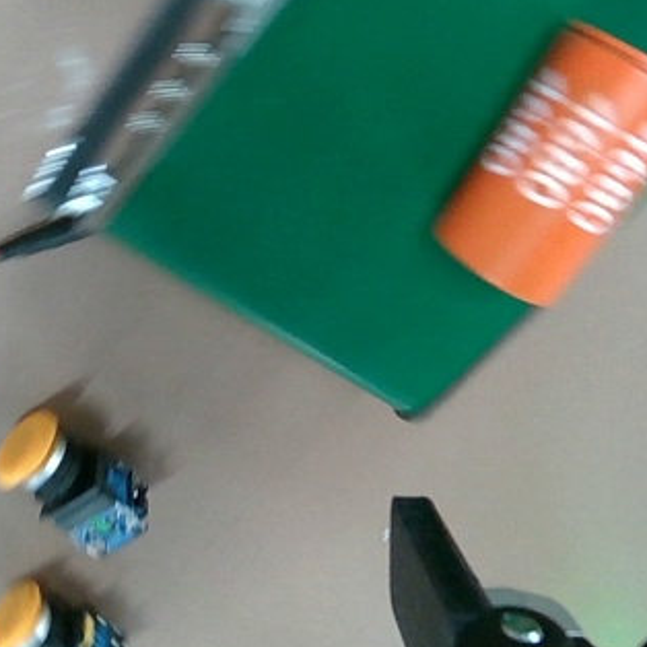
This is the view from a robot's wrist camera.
[request] Suppose a depth-based mist overlay is applied to the picture. Which of the orange cylinder at (590, 130) or the yellow-capped button at (31, 444) would be hidden more by the mist?
A. the yellow-capped button B. the orange cylinder
[reply] A
[request] Turn the picture a full 360 degrees. Is the yellow-capped button at (31, 444) now to the right or left of the orange cylinder at (590, 130)?
A. left B. right
[reply] A
[request] Seen from behind a backlit sign showing this photo, does the yellow-capped button at (31, 444) appear to the right or left of the orange cylinder at (590, 130)?
A. left B. right
[reply] B
[request] A laser rangefinder at the camera fires one pulse that strikes both the orange cylinder at (590, 130) and the yellow-capped button at (31, 444). Does the reflection off the orange cylinder at (590, 130) come back later?
A. no B. yes
[reply] A
